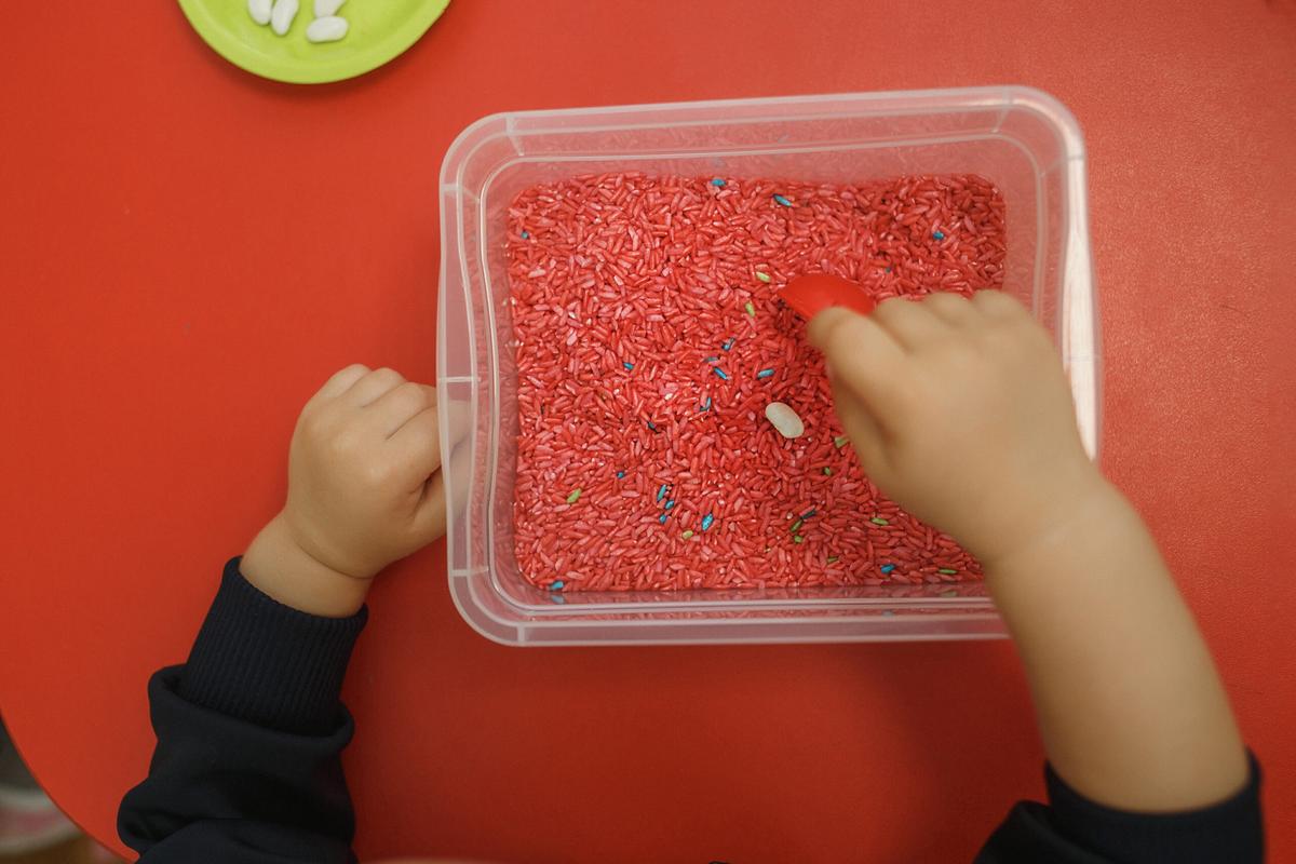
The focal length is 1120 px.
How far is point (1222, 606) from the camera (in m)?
0.503
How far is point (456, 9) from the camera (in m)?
0.541
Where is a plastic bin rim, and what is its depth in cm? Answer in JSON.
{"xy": [881, 99], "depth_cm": 47.2}
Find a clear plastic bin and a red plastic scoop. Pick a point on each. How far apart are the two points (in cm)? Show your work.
Clear plastic bin: pixel (732, 149), depth ≈ 50.3 cm
Red plastic scoop: pixel (824, 294), depth ≈ 47.0 cm
Gap across the image ≈ 7.8 cm
Depth gap = 50.3 − 47.0 = 3.3 cm
Total distance = √(gap across the image² + depth gap²) = √(7.8² + 3.3²) = 8.5 cm
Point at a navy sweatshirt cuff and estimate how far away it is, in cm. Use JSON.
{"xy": [270, 660], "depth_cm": 50.5}
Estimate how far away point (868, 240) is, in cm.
50.1
